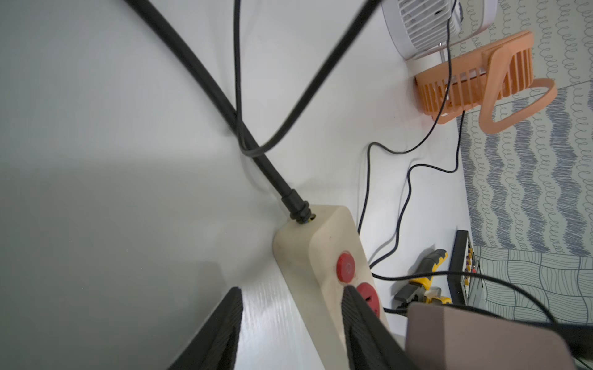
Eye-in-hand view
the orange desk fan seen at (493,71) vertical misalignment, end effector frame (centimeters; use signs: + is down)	-8.5
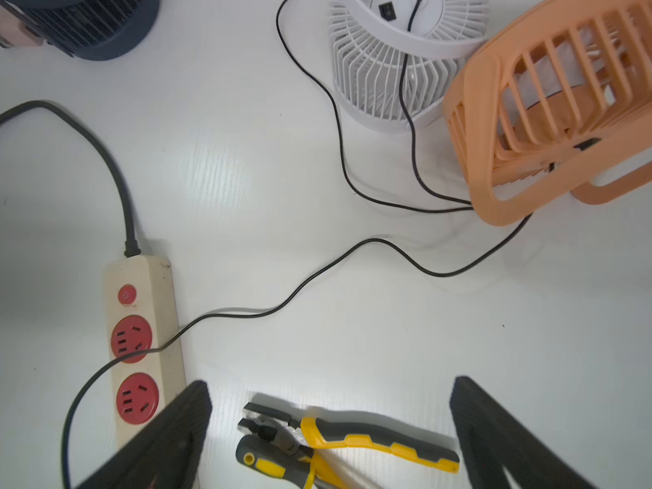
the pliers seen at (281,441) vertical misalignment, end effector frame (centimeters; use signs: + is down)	+14.8
